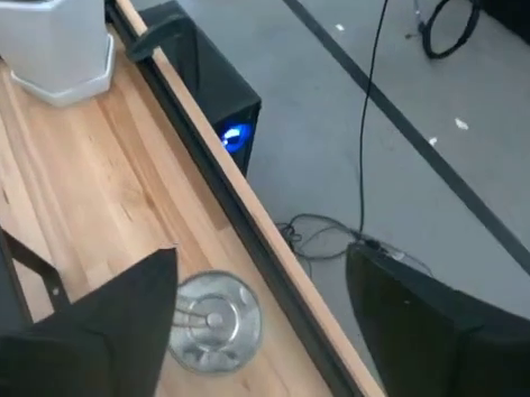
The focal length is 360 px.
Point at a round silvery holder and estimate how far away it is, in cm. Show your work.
Location: (215, 341)
Edge pixels: (209, 374), (227, 272)
Apparent span = √((227 - 209)² + (374 - 272)²) = 104 px
True span ≈ 7.5 cm
Depth = focal length · true span / apparent span = 360 · 7.5 / 104 = 26.0 cm
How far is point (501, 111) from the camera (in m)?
1.592
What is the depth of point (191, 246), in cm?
38.4
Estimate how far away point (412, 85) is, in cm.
164.3
